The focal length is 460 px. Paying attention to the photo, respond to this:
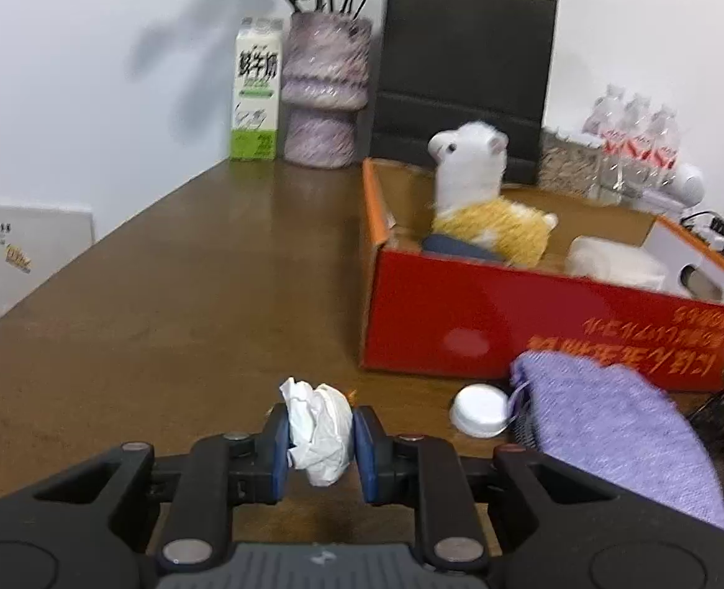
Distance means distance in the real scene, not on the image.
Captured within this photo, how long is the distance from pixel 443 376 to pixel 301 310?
0.347 feet

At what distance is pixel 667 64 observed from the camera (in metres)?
0.655

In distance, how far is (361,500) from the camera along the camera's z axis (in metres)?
0.176

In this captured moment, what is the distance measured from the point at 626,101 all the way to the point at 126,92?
3.084 ft

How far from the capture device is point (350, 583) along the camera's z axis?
0.171ft

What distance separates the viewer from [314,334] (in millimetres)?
283

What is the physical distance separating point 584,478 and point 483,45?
669 millimetres

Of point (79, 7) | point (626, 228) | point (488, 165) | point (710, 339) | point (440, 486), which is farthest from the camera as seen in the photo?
point (79, 7)

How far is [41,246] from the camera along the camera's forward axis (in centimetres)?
90.6

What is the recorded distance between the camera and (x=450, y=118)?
649 millimetres

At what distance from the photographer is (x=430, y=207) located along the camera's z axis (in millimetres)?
438

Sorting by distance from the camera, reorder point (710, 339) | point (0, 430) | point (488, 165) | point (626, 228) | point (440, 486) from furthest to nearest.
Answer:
point (626, 228) → point (488, 165) → point (710, 339) → point (0, 430) → point (440, 486)

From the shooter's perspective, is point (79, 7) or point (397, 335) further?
point (79, 7)

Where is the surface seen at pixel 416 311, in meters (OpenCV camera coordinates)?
(0.027, 0.008, 0.231)

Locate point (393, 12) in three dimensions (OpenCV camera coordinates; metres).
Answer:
(0.053, -0.412, 0.589)

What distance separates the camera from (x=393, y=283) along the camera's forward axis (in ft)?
0.735

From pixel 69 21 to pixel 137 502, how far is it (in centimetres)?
101.6

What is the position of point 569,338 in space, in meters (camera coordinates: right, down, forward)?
(0.114, 0.024, 0.237)

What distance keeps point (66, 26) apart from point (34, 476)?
0.950 metres

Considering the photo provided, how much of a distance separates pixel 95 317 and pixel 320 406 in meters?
0.211

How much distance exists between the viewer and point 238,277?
33.9cm

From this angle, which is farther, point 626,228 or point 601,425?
point 626,228

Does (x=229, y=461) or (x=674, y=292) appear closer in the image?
(x=229, y=461)
